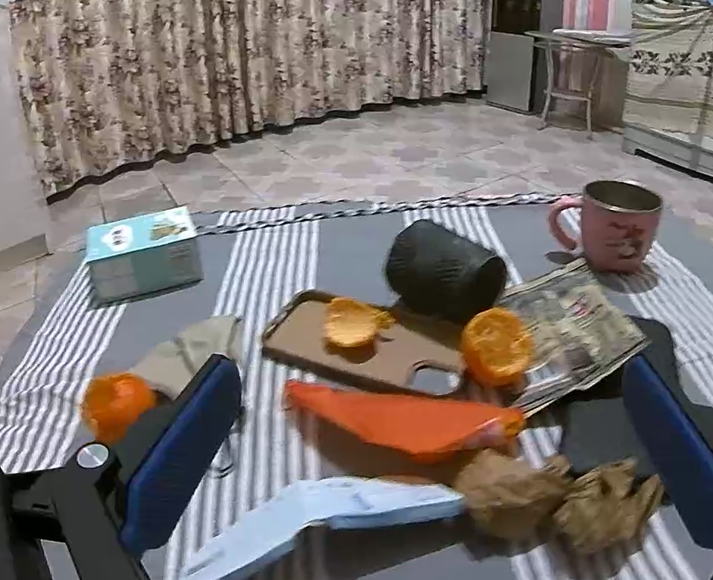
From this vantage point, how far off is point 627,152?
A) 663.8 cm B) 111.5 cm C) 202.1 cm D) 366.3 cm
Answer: C
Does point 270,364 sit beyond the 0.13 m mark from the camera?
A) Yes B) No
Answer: A
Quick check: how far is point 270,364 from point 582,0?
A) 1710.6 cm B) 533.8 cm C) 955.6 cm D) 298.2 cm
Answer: D
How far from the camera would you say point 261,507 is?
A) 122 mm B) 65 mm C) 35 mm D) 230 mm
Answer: D
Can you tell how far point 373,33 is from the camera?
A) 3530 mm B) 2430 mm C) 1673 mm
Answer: B
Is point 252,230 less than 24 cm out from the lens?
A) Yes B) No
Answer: B
